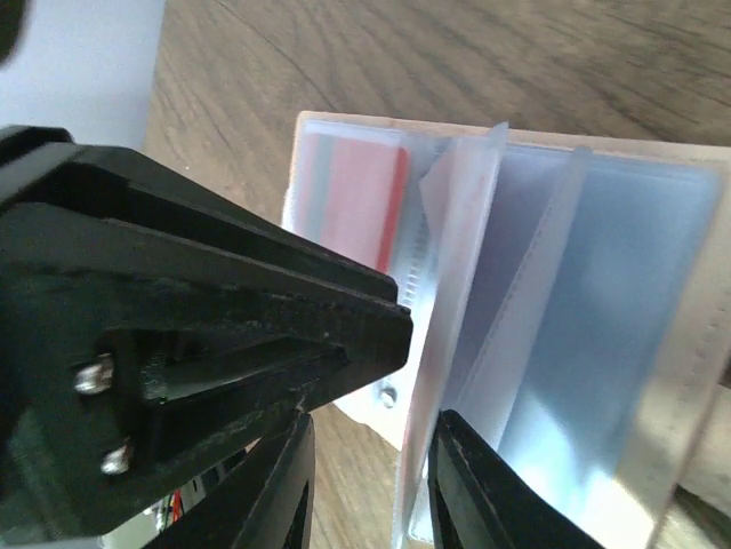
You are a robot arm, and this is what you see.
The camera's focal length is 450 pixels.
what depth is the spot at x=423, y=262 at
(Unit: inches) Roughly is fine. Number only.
5
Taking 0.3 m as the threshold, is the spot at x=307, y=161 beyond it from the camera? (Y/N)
N
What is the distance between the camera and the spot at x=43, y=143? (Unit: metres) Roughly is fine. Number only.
0.11
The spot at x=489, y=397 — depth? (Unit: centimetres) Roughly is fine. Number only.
11
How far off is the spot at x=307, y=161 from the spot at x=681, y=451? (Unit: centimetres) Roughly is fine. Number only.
15
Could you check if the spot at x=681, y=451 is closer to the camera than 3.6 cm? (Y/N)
N
